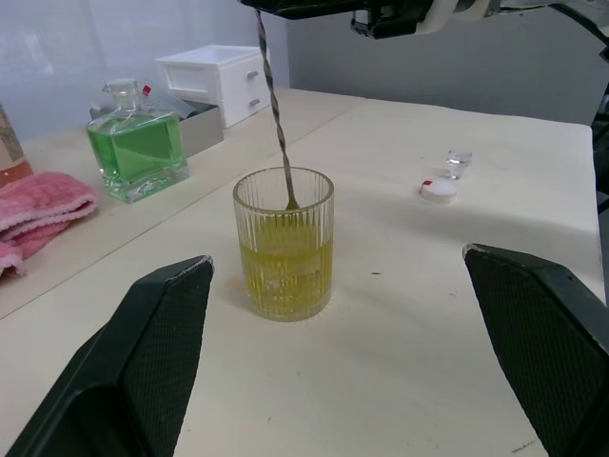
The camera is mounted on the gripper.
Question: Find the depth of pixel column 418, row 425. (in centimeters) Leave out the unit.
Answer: 21

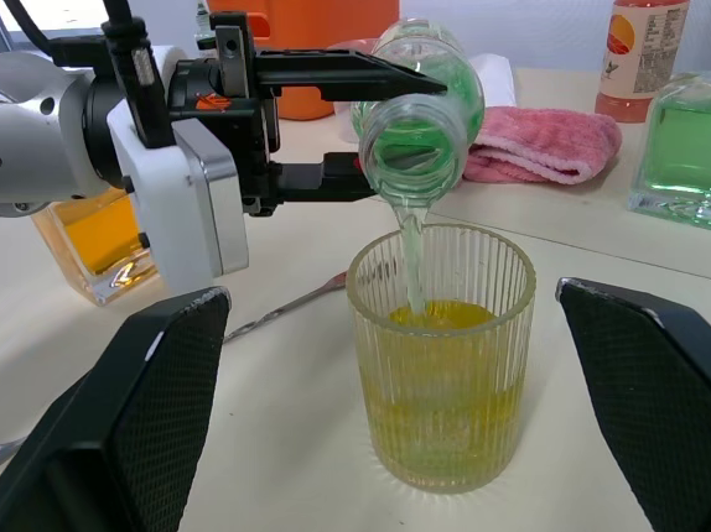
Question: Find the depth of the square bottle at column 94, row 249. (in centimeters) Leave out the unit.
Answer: 32

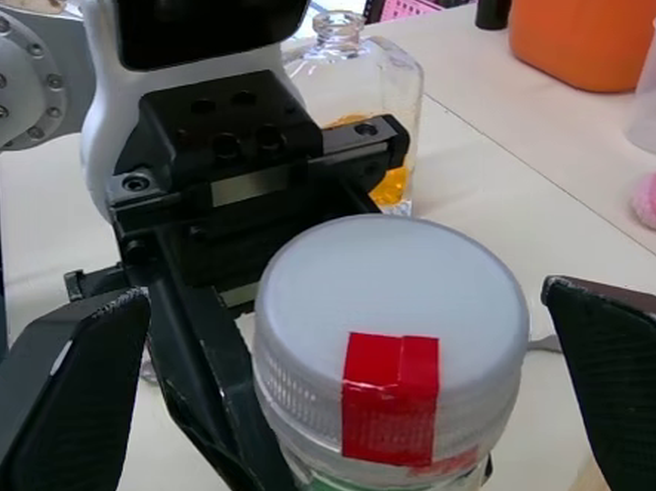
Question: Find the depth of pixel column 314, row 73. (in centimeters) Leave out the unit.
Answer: 33

